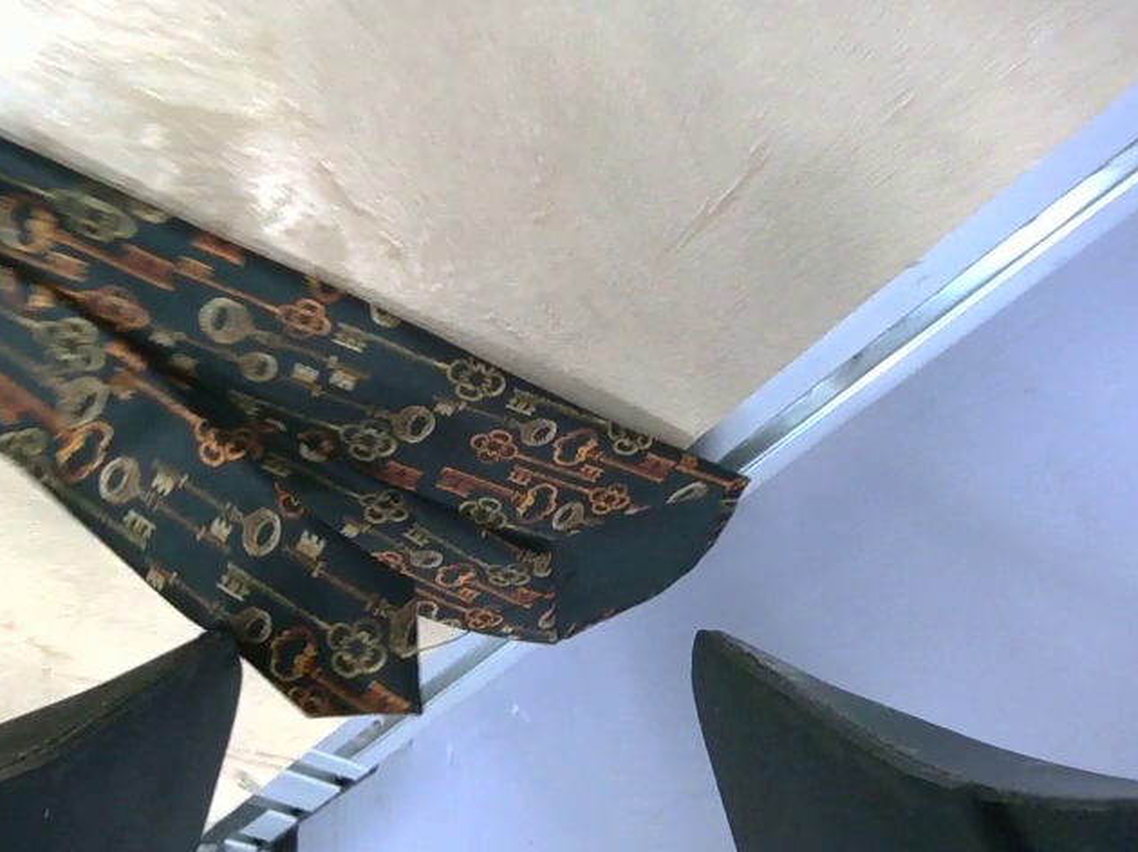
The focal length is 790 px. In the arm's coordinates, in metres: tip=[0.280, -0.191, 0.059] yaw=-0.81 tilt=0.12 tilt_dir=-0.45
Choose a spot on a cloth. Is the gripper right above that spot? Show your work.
Cloth: at (335, 482)
Spot straight below the gripper: (439, 471)
Offset right in the image ≈ -0.025 m
Offset up in the image ≈ -0.003 m
Image right, in the arm's axes = (cos(yaw), sin(yaw)) = (cos(-0.81), sin(-0.81)) = (0.689, -0.724)
Image up, in the arm's axes = (-sin(yaw), cos(yaw)) = (0.724, 0.689)
Move = offset right * image right + offset up * image up = -0.025 * (0.689, -0.724) + (-0.003) * (0.724, 0.689) = (-0.019, 0.016) m
Target = tip + move = (0.280, -0.191) + (-0.019, 0.016) = (0.261, -0.175) m
Length of the move = sqrt((-0.019)^2 + 0.016^2) = 0.025 m
Lined up (within 0.02 m)? 0.025 >= 0.02, so no
